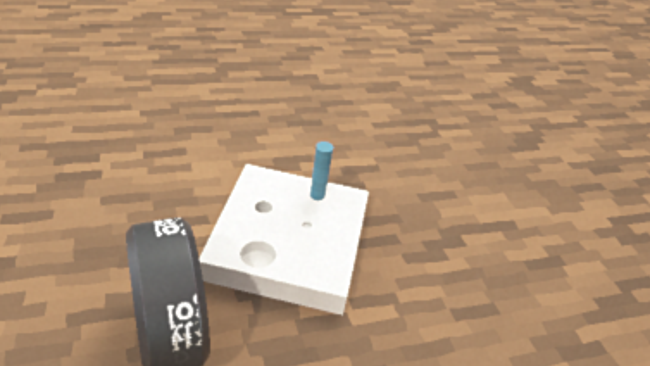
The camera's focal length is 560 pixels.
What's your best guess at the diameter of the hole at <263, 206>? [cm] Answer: roughly 1.4 cm
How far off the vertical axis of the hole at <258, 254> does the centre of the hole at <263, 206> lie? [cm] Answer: roughly 4.6 cm
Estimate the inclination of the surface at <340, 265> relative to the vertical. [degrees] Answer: roughly 90°
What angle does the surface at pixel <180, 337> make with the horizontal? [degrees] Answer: roughly 69°
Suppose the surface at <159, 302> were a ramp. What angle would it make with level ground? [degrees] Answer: roughly 42°
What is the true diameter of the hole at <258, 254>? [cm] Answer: roughly 2.5 cm
